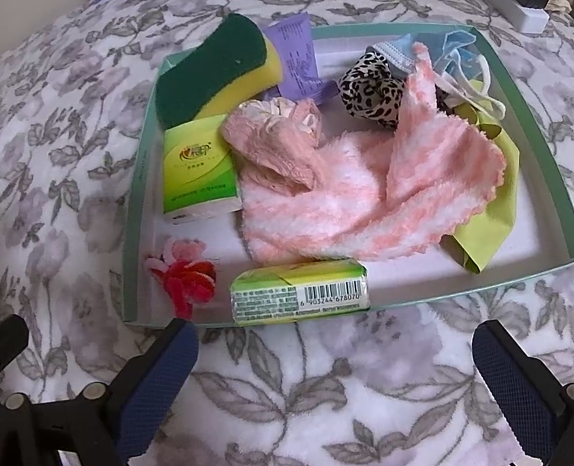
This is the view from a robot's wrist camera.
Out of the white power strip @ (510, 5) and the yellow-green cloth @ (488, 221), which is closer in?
Looking at the white power strip @ (510, 5) and the yellow-green cloth @ (488, 221), what sits nearer the lens is the yellow-green cloth.
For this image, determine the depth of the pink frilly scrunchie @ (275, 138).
From the viewpoint of this photo, the pink frilly scrunchie @ (275, 138) is 15.3 cm away.
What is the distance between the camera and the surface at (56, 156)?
In this image, the depth of the surface at (56, 156) is roughly 28.3 cm.
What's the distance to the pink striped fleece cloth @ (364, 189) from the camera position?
The pink striped fleece cloth @ (364, 189) is at a depth of 19.1 cm.
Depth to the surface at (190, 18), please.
The surface at (190, 18) appears at a camera distance of 33.1 cm.
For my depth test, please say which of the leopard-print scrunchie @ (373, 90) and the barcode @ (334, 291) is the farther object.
Of the leopard-print scrunchie @ (373, 90) and the barcode @ (334, 291), the more remote from the camera is the leopard-print scrunchie.
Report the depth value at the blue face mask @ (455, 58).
Seen from the camera, the blue face mask @ (455, 58) lies at a depth of 17.2 cm.
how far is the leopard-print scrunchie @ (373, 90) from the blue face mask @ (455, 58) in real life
Measured point to point, the blue face mask @ (455, 58) and the leopard-print scrunchie @ (373, 90) are 6.2 cm apart.
